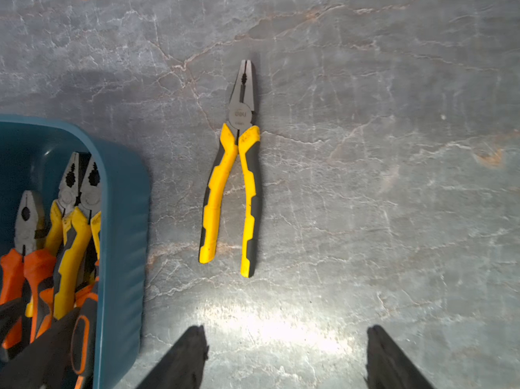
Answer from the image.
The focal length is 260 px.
In 3D, how far are the fingertips from the teal storage box at <7, 152>? (Unit: centimeters)

31.3 centimeters.

